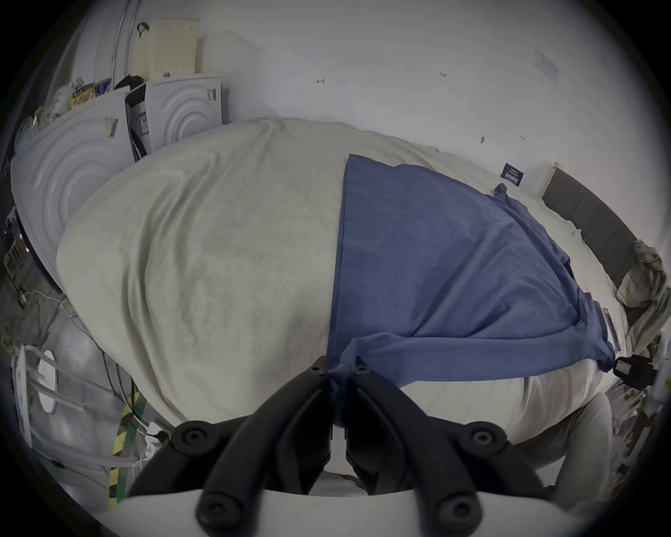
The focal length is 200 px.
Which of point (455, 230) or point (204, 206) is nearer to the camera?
point (204, 206)

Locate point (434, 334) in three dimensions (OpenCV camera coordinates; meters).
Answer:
(0.082, 0.054, 0.147)

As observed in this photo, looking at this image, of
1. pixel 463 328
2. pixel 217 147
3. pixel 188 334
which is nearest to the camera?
pixel 188 334

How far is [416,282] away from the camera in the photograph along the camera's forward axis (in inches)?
7.11

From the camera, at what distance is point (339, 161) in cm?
37.1

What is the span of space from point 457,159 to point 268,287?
104.9 cm

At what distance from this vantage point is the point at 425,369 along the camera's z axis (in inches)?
4.99

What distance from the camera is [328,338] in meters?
0.139

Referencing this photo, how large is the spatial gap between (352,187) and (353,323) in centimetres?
22.2

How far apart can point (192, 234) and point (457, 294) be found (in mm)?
289

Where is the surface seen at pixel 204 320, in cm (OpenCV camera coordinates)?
(-10.4, 4.1, 13.2)

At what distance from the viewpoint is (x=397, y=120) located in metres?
0.862

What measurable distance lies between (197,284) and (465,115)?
1.343 metres

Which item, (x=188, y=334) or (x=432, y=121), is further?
(x=432, y=121)

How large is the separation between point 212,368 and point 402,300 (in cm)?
16.1

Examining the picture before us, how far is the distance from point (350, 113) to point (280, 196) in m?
1.009

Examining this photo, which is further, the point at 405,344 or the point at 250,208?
the point at 250,208

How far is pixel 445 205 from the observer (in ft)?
0.983

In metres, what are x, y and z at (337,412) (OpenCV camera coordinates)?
(0.001, 0.071, 0.082)

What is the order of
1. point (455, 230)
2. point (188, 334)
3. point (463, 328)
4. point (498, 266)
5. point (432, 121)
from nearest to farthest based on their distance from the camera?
point (188, 334)
point (463, 328)
point (498, 266)
point (455, 230)
point (432, 121)

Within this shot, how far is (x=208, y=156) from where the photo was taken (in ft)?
1.164

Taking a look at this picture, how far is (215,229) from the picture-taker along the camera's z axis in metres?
0.195

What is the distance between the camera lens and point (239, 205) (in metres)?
0.229
